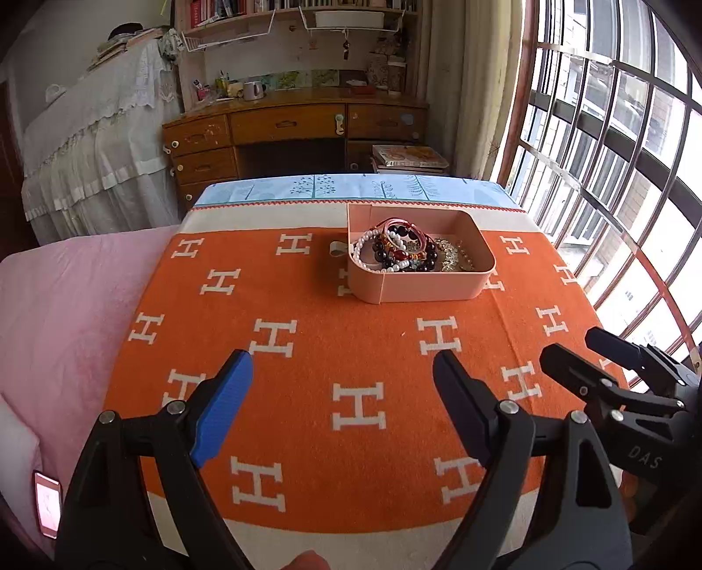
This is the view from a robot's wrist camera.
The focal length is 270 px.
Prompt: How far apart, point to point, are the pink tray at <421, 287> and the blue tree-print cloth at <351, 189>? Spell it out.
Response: eleven inches

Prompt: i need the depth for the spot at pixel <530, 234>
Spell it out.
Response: sixteen inches

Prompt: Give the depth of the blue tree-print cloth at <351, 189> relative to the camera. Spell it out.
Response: nineteen inches

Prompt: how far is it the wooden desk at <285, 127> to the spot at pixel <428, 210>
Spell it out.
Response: thirty-five inches

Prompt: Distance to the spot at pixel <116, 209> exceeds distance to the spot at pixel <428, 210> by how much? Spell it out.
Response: twenty-six inches

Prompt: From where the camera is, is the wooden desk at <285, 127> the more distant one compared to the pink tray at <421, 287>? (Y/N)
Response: Y

